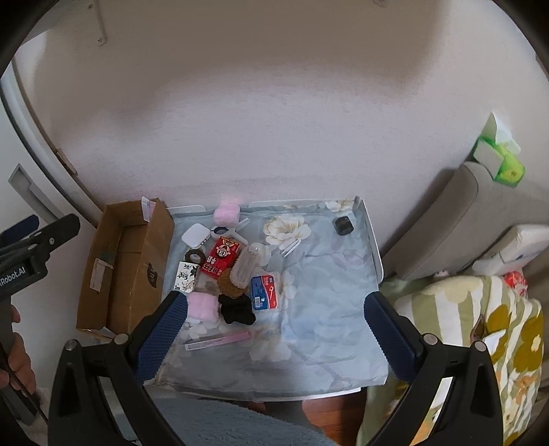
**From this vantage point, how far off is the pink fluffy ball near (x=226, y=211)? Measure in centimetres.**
Approximately 44.1 centimetres.

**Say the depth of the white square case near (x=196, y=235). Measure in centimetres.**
That's 44.7 centimetres.

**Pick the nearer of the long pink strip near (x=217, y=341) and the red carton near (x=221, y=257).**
The long pink strip is nearer.

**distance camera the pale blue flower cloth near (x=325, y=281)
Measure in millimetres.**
401 millimetres or so.

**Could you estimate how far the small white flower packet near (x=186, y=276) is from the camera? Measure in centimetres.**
I'd estimate 39.9 centimetres.

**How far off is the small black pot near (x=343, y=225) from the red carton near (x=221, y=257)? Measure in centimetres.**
approx 26.3 centimetres

